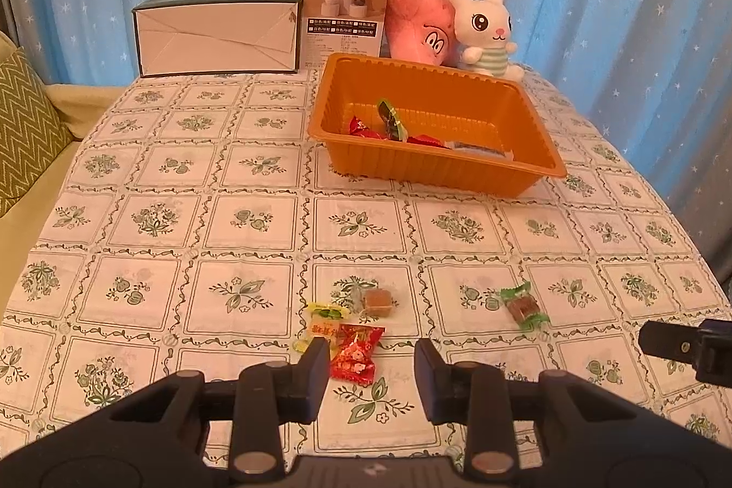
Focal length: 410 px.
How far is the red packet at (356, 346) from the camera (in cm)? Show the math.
True span ≈ 4.3 cm
Edge pixels: (349, 382), (362, 324)
Span in the image = √((362 - 349)² + (382 - 324)²) = 59 px
Distance = focal length · true span / span in the image = 410 · 4.3 / 59 = 29.9 cm
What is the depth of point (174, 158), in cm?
42.7
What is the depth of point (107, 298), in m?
0.291
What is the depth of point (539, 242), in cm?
40.6
